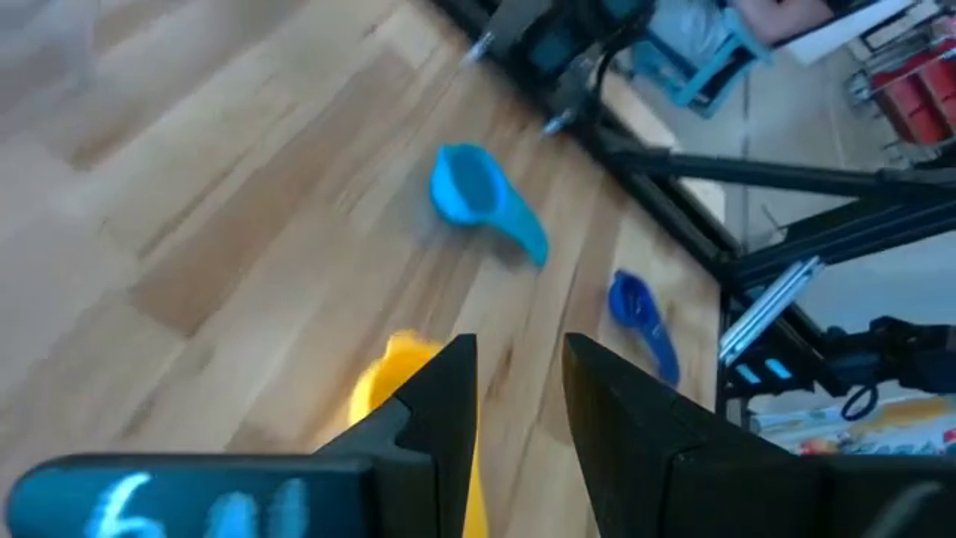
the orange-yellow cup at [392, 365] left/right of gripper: Left
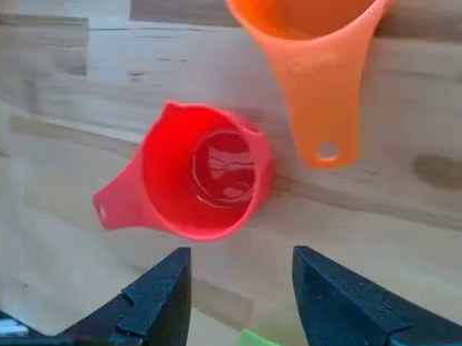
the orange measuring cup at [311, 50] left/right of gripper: Right
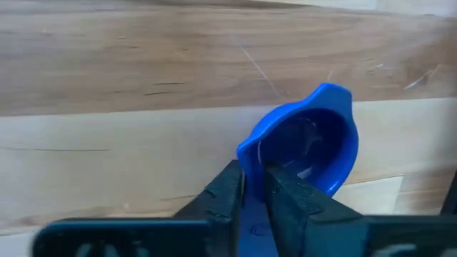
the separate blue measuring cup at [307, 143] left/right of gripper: Right
